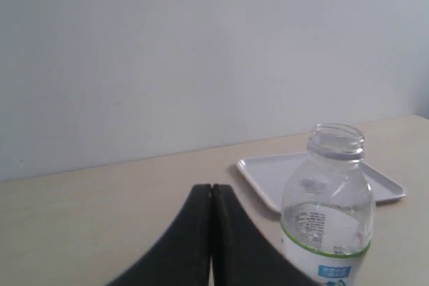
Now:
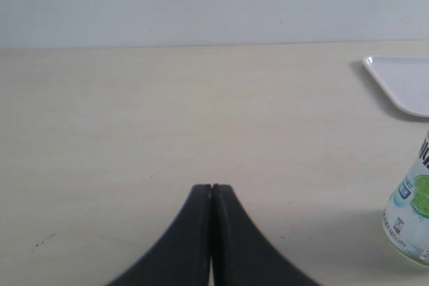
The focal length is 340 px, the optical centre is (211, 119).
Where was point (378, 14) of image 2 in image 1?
[243, 121]
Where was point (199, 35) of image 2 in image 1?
[77, 158]
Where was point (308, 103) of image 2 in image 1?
hidden
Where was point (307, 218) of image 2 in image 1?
out of view
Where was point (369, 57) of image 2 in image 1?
[242, 161]
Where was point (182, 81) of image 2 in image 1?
[57, 215]
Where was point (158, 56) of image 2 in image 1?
[30, 188]
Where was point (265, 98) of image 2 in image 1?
[149, 219]
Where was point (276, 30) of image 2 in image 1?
[156, 144]
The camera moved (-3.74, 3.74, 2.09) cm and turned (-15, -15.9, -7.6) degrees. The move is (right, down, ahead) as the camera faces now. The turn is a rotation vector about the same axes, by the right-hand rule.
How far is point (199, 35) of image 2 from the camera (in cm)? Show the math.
In image 1: (77, 158)
Lens distortion: small
Without the rotation = (77, 158) rotated by (15, 15.9, 7.6) degrees = (179, 57)
Parallax in y = 57 - 35 = 22 px
Pixels from centre = 57 - 119 = -62 px
Depth = (focal length * move down - pixels from centre * move ahead) / parallax = (340 * 3.74 - (-62) * 2.09) / 22 = (1271.6 - (-129.58)) / 22 = 1401.18 / 22 = 63.7 cm
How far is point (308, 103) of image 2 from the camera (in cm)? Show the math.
In image 1: hidden, so can't triangulate
Depth ≈ 49.2 cm
